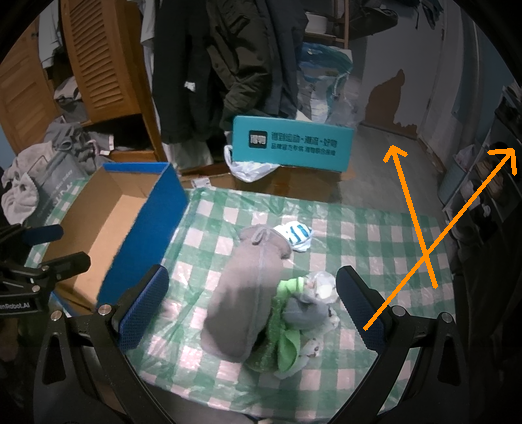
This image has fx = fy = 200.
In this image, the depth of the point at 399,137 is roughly 129.6 centimeters.
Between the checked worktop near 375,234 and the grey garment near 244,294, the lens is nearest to the grey garment.
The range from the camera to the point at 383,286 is 29.5 centimeters.
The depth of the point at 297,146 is 53.2 centimeters.
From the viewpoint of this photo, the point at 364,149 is 116.4 centimeters away.
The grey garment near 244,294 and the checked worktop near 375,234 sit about 28.6 centimeters from each other.
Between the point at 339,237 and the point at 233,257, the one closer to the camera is the point at 233,257.
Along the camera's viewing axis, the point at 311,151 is 53.4 centimeters out.
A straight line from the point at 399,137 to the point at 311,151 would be 141.3 centimeters long.
